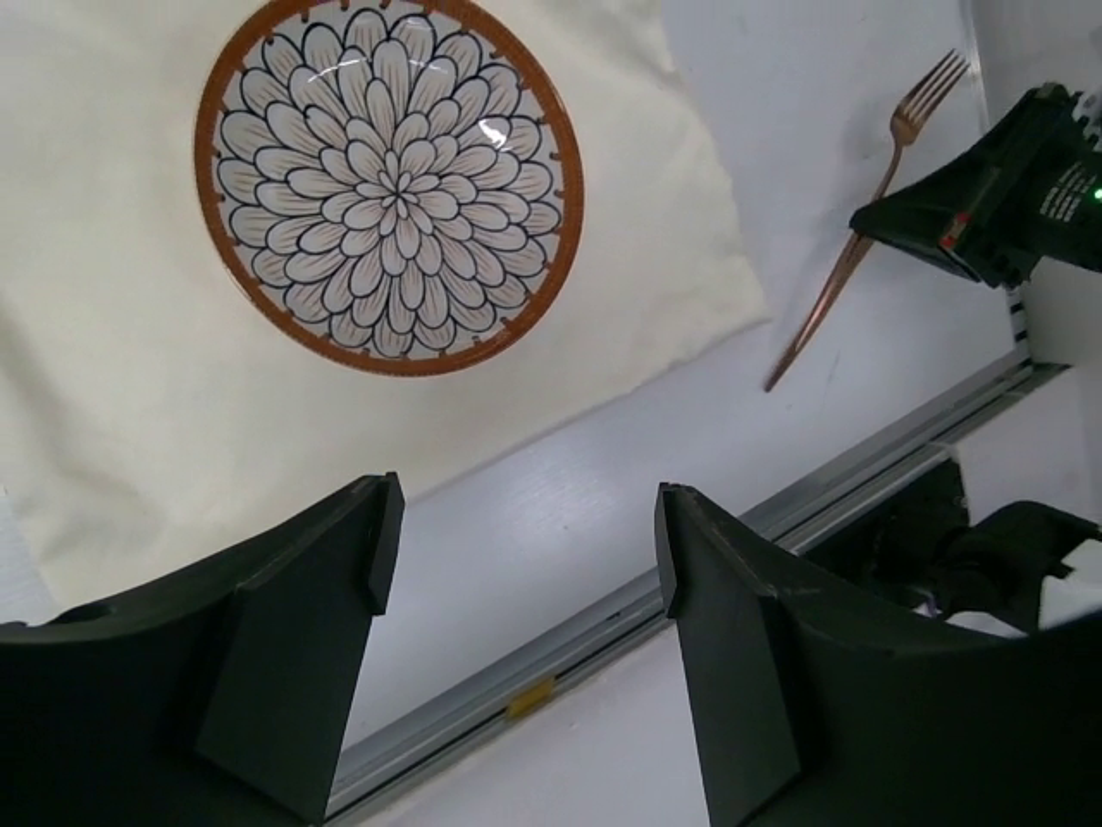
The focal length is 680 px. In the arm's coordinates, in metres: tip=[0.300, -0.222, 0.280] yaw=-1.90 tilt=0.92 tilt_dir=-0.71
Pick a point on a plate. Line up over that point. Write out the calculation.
Plate: at (388, 159)
Spot straight below the gripper: (342, 425)
Error right in the image ≈ 0.023 m
Error up in the image ≈ 0.148 m
Image right, in the arm's axes = (cos(yaw), sin(yaw)) = (cos(-1.90), sin(-1.90)) = (-0.323, -0.946)
Image up, in the arm's axes = (-sin(yaw), cos(yaw)) = (0.946, -0.323)
Move = error right · image right + error up · image up = 0.023 · (-0.323, -0.946) + 0.148 · (0.946, -0.323) = (0.133, -0.070) m
Target = tip + move = (0.300, -0.222) + (0.133, -0.070) = (0.433, -0.292) m
Distance to move = √(0.133² + (-0.070)²) = 0.150 m
Lined up already (within 0.02 m)? 0.150 ≥ 0.02, so no
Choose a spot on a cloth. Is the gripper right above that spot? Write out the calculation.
Cloth: at (169, 426)
Spot straight below the gripper: (342, 425)
Error right in the image ≈ -0.087 m
Error up in the image ≈ 0.002 m
Image right, in the arm's axes = (cos(yaw), sin(yaw)) = (cos(-1.90), sin(-1.90)) = (-0.323, -0.946)
Image up, in the arm's axes = (-sin(yaw), cos(yaw)) = (0.946, -0.323)
Move = error right · image right + error up · image up = -0.087 · (-0.323, -0.946) + 0.002 · (0.946, -0.323) = (0.030, 0.082) m
Target = tip + move = (0.300, -0.222) + (0.030, 0.082) = (0.330, -0.140) m
Distance to move = √(0.030² + 0.082²) = 0.087 m
Lined up (within 0.02 m)? 0.087 ≥ 0.02, so no
